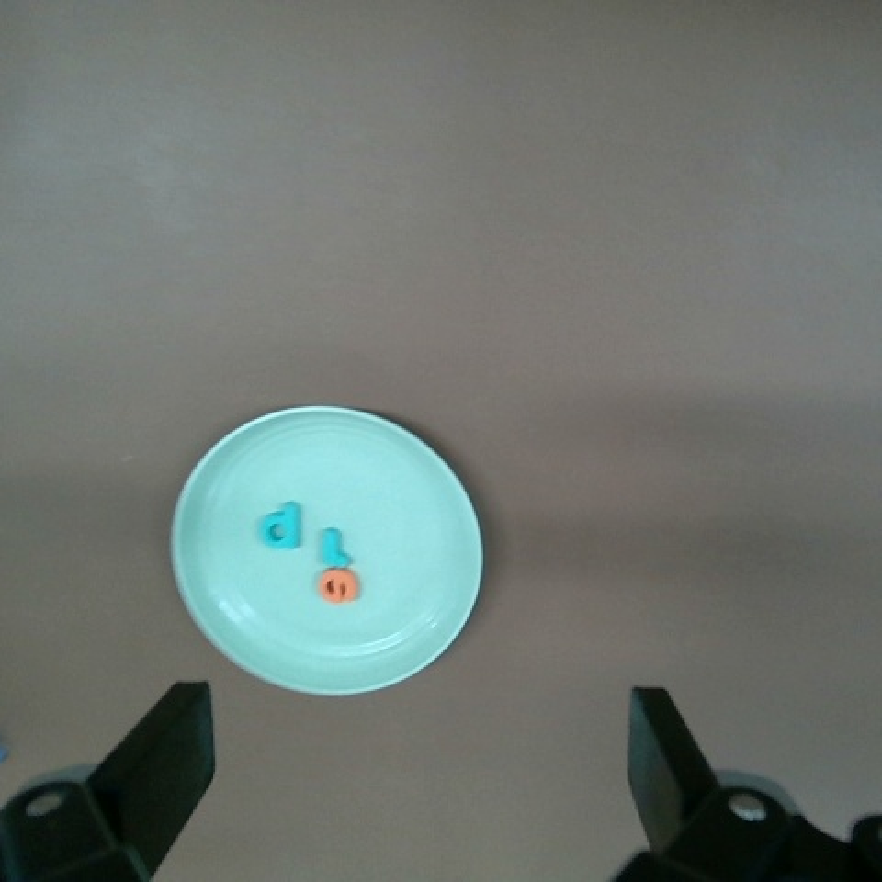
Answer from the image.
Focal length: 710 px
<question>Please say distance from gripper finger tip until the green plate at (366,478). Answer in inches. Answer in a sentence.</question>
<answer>Measured from the fingertips, the green plate at (366,478) is 12.3 inches away.</answer>
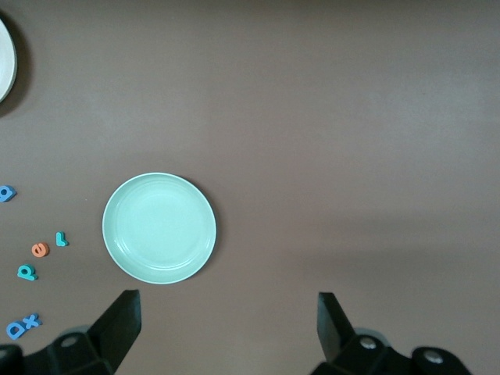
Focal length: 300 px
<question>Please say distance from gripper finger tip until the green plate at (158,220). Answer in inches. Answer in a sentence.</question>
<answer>Measured from the fingertips, the green plate at (158,220) is 16.2 inches away.</answer>
